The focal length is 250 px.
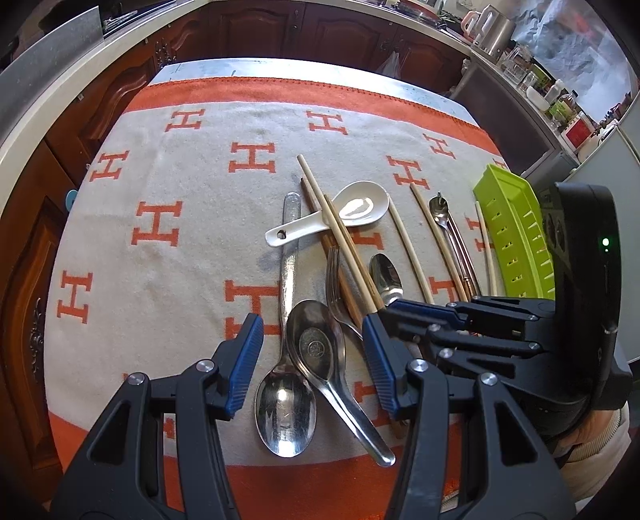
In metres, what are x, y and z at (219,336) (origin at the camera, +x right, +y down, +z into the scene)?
(-0.066, 0.060, 0.156)

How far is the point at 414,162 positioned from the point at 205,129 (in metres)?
0.25

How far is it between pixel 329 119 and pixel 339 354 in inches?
10.44

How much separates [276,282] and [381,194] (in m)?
0.13

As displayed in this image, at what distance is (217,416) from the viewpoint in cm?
6.3

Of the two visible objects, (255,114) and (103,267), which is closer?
(103,267)

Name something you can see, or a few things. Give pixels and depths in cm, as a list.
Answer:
- large steel spoon (286, 412): 12.8 cm
- orange-and-grey cloth (168, 280): 16.4 cm
- steel soup spoon (315, 340): 16.6 cm
- lime-green slotted tray (516, 236): 20.7 cm

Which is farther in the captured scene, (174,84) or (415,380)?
(174,84)

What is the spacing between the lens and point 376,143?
0.27 meters

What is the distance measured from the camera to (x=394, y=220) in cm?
22.8

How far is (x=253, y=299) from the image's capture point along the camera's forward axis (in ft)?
0.57

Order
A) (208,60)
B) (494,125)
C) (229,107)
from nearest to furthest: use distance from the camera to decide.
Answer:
(229,107), (208,60), (494,125)

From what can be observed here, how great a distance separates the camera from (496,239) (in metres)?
0.24

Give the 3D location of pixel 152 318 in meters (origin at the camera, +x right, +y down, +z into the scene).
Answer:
(-0.120, 0.050, 0.150)

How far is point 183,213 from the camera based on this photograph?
0.19 meters

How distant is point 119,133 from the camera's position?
0.702ft

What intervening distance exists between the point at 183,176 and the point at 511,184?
1.411 feet

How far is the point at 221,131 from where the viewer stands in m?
0.24
